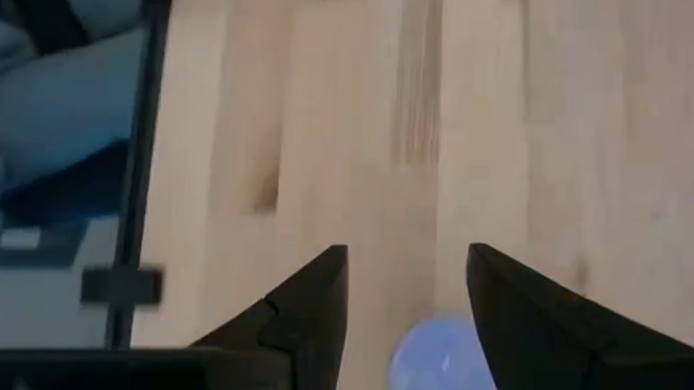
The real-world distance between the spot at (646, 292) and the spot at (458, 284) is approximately 89 millimeters.
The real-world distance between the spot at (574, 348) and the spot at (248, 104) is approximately 249 millimeters.
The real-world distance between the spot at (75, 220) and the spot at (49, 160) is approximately 92 millimeters.
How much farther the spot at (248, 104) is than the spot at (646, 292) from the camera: 75 millimeters.
